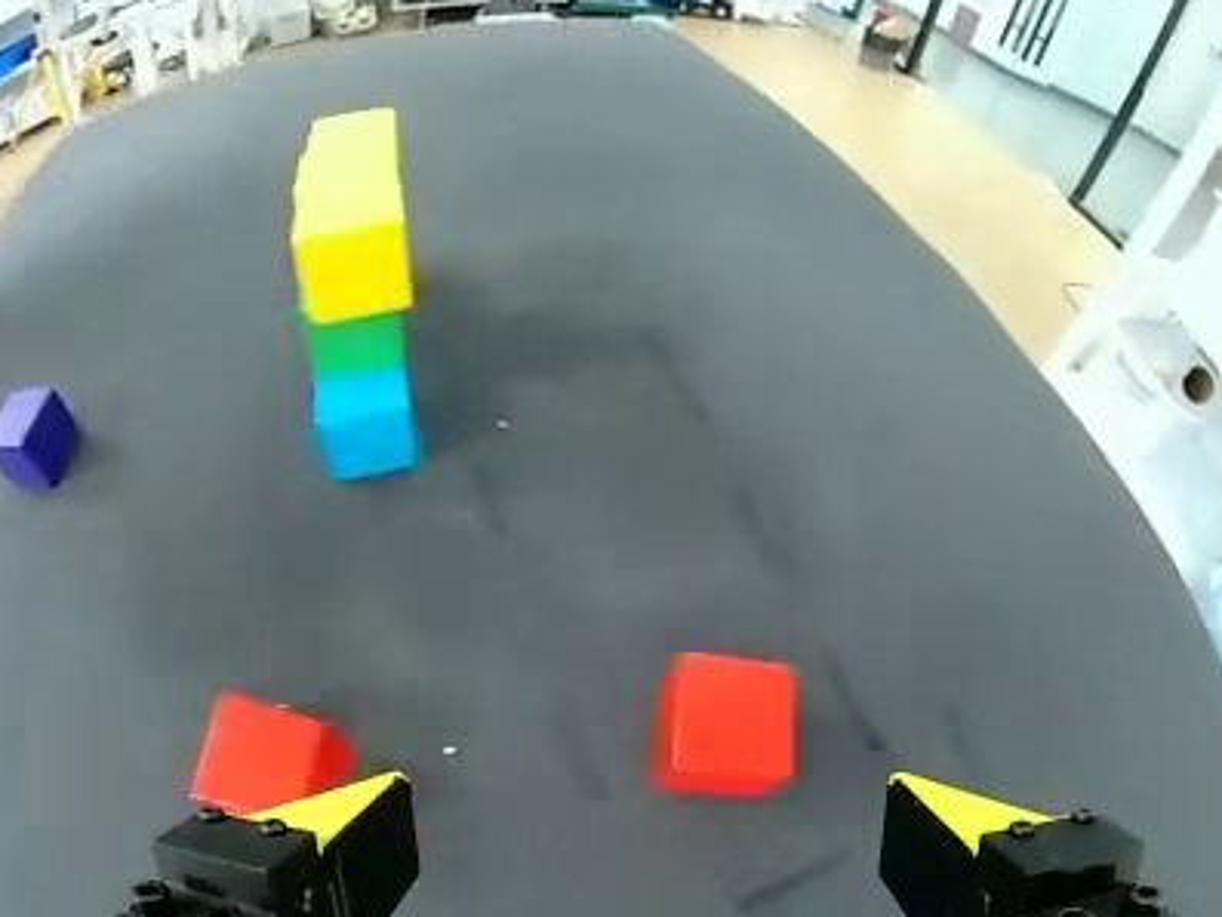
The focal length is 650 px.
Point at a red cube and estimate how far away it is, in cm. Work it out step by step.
Pixel: (724, 740)
Edge pixels: (660, 719), (795, 733)
Span in the image = sqrt((795 - 660)**2 + (733 - 719)**2) = 136 px
Real span ~ 3.3 cm
Distance = focal length * real span / span in the image = 650 * 3.3 / 136 = 15.8 cm
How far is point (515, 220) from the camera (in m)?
0.292
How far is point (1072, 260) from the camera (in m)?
2.226
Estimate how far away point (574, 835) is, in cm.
16.0
